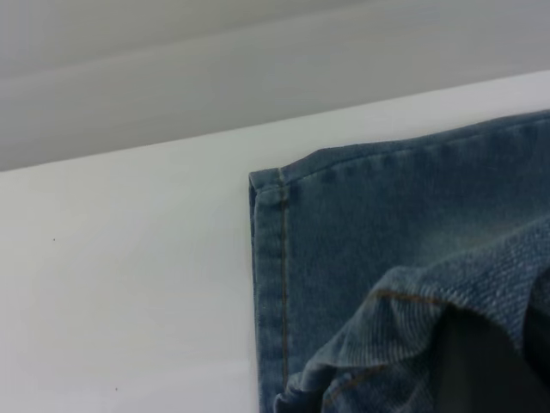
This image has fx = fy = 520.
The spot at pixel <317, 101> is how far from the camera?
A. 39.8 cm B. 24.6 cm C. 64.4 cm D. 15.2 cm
A
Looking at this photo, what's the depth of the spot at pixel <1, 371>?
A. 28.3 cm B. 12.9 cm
A
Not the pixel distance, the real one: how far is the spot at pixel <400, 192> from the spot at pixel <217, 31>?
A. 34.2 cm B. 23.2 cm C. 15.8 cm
C
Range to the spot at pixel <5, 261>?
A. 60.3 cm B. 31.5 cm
B
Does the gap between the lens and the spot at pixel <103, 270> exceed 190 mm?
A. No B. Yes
B
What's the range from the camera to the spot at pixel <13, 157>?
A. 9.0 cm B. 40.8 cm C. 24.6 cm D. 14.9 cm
B
